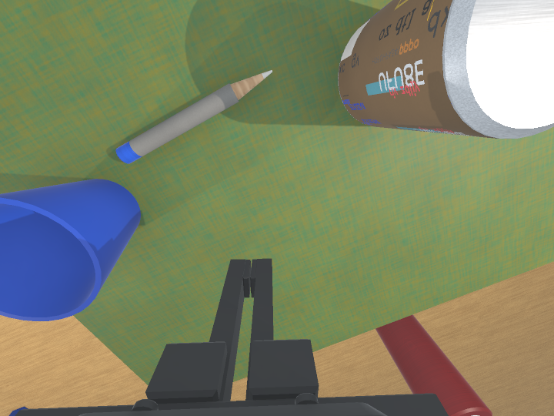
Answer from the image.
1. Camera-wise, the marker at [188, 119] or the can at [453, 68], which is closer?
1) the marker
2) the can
2
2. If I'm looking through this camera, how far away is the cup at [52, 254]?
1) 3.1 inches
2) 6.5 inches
2
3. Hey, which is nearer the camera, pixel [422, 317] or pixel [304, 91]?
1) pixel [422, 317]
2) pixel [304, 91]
2
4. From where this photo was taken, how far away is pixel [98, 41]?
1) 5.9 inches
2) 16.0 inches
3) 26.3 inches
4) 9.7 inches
1
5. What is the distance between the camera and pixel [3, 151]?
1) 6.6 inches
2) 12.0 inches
1
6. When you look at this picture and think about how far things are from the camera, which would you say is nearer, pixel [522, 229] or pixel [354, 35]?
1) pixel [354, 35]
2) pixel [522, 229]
1
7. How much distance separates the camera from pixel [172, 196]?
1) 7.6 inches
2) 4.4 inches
1
